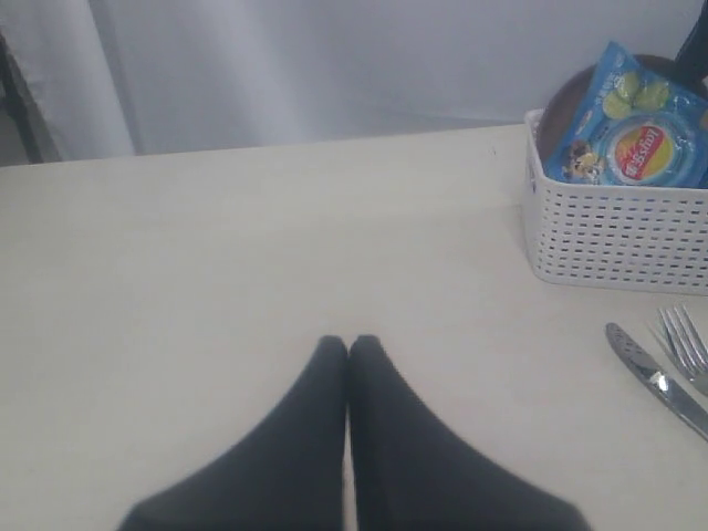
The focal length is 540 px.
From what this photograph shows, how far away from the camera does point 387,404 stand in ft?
0.28

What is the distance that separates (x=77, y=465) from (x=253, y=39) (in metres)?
0.72

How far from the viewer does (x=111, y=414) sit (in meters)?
0.35

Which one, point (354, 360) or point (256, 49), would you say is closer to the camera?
point (354, 360)

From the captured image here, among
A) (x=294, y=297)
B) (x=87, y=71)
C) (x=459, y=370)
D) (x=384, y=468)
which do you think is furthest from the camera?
(x=87, y=71)

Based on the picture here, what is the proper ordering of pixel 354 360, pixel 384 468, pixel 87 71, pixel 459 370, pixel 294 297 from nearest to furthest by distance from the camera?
pixel 384 468 < pixel 354 360 < pixel 459 370 < pixel 294 297 < pixel 87 71

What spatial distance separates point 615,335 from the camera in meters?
0.39

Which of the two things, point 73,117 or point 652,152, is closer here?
point 652,152

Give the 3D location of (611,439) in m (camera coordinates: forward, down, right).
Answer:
(0.318, 0.115, 0.150)

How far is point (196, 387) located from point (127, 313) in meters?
0.11

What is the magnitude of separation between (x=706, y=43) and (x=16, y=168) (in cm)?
72.5

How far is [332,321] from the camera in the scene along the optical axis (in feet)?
1.35

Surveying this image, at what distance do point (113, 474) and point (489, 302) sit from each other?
27.9 cm

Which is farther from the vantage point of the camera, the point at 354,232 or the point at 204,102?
the point at 204,102

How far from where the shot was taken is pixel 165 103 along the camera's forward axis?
940 mm

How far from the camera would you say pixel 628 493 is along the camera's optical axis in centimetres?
29.0

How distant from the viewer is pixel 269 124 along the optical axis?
0.97 metres

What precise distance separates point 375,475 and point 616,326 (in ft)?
1.25

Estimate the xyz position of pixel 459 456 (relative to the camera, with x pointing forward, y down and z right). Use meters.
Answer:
(0.068, 0.027, 0.013)

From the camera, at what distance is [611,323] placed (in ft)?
1.30

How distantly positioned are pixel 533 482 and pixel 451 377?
8.2cm

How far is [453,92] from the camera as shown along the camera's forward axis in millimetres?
962

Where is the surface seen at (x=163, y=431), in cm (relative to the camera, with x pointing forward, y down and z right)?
(33.8, 11.7, -11.6)
